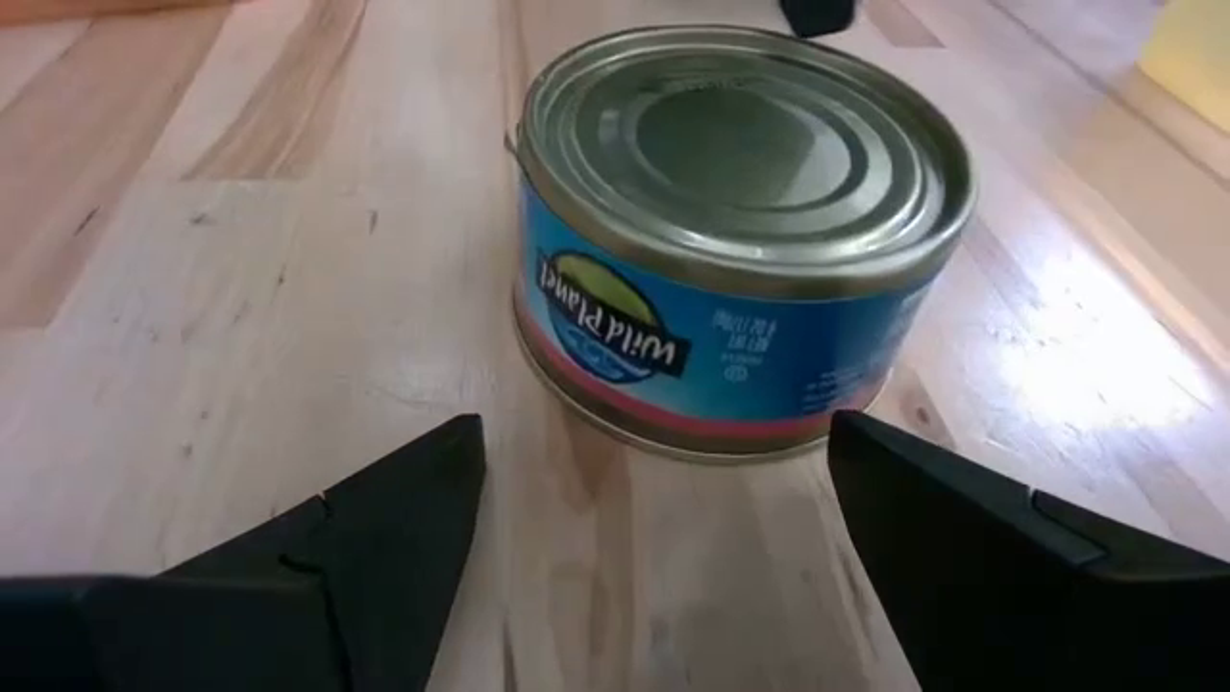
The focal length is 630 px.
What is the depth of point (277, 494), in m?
0.105
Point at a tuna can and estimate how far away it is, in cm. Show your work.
Pixel: (740, 231)
Edge pixels: (523, 242), (956, 242)
Size in pixels = 956 - 523 = 433 px
Physical size ≈ 6.9 cm
Depth = focal length * physical size / size in pixels = 630 * 6.9 / 433 = 10.0 cm
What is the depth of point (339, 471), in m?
0.109
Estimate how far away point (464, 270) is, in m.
0.143
